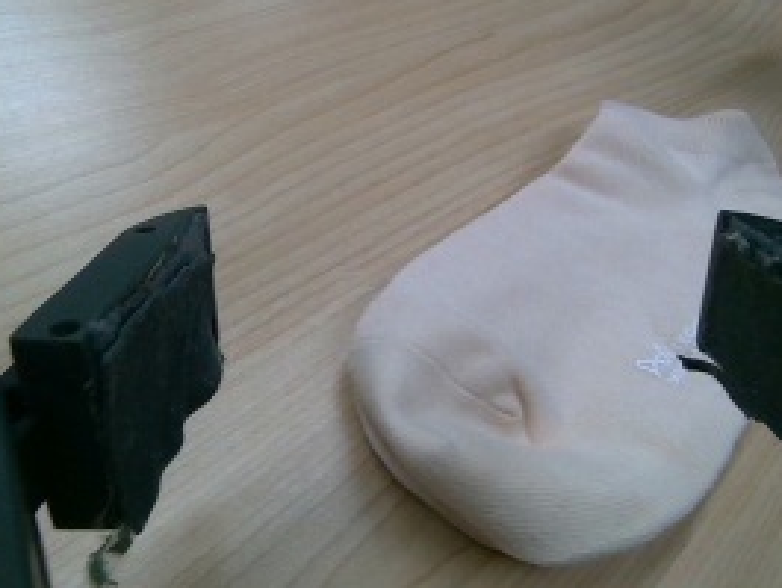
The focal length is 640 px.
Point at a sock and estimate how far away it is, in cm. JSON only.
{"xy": [541, 421], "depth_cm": 14.2}
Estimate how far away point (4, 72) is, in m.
0.20
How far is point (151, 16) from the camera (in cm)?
23.7
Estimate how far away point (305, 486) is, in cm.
12.9
